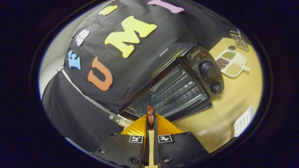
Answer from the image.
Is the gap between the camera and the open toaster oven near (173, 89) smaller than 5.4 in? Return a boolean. false
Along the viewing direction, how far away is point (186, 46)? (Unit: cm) 12.3 cm
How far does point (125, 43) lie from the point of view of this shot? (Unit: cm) 44.3 cm
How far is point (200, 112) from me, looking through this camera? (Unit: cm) 19.9 cm
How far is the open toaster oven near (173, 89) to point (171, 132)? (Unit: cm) 27.6 cm
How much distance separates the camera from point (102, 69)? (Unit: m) 0.541 m
